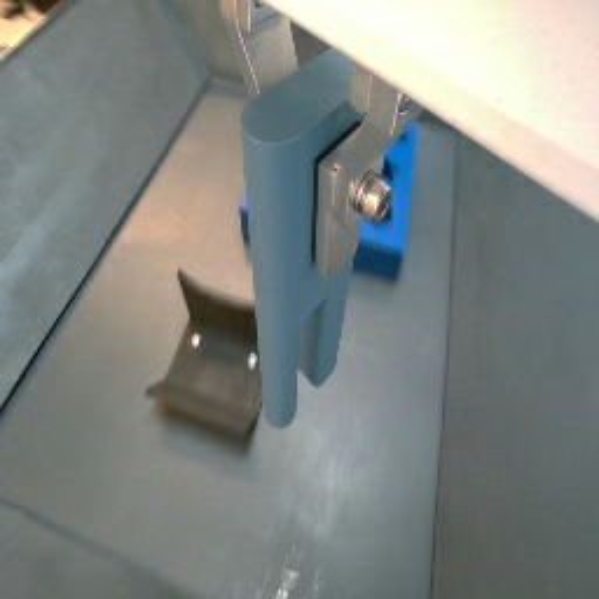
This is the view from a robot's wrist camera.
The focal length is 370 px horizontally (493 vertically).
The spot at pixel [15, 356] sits 0.444 meters from the camera.
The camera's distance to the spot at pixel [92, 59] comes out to 0.576 meters.
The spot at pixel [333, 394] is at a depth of 0.440 meters.
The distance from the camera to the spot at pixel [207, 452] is 0.410 meters.
